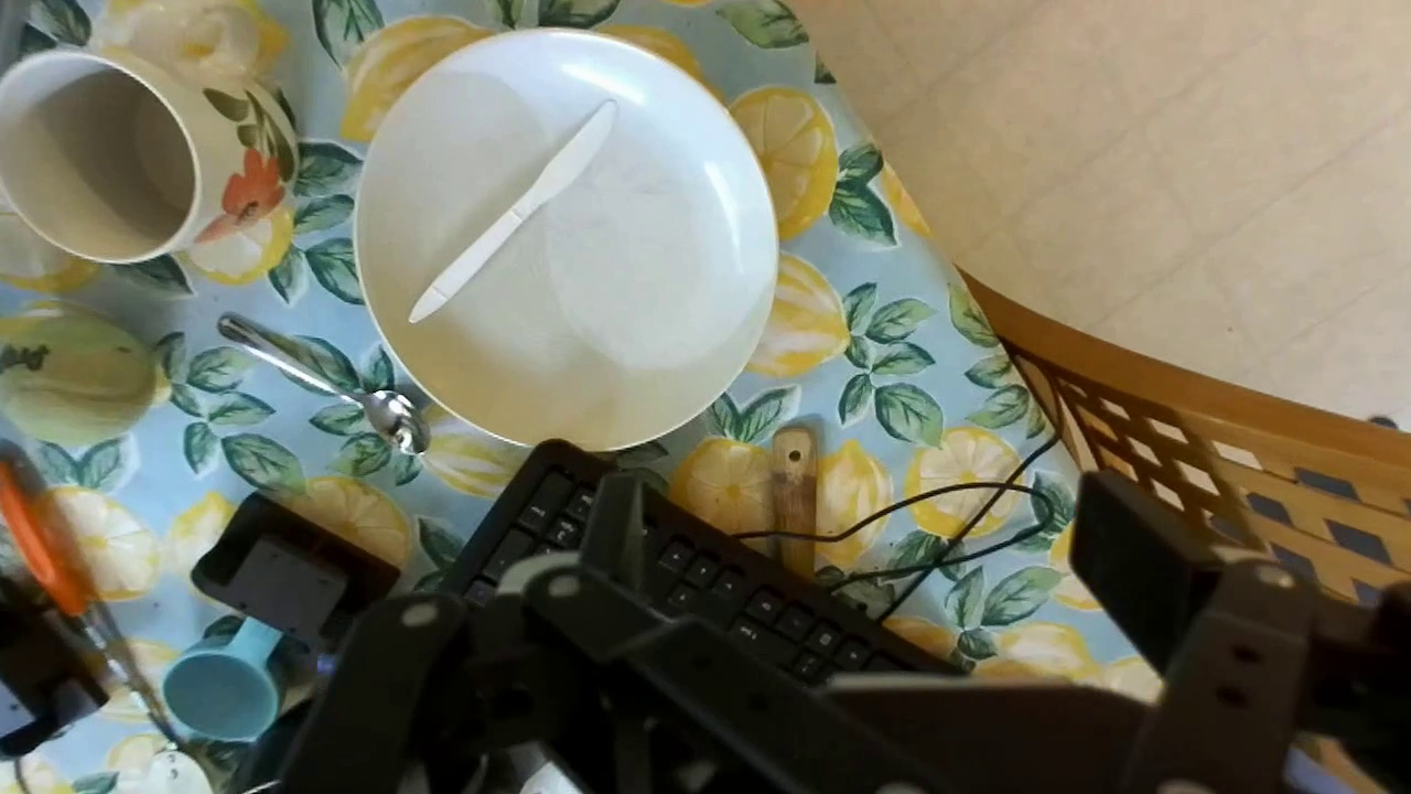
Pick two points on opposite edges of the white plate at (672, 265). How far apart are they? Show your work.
Physical span ≈ 21.5 cm
Edges: (354, 226), (778, 252)
Apparent span = sqrt((778 - 354)^2 + (252 - 226)^2) = 425 px
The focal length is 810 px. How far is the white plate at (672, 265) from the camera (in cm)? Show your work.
Distance = focal length * physical span / apparent span = 810 * 21.5 / 425 = 41.0 cm
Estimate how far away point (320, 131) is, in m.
0.417
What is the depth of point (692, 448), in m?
0.489
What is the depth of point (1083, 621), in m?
0.545
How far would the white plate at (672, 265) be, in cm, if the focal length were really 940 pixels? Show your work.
Distance = focal length * physical span / apparent span = 940 * 21.5 / 425 = 47.6 cm
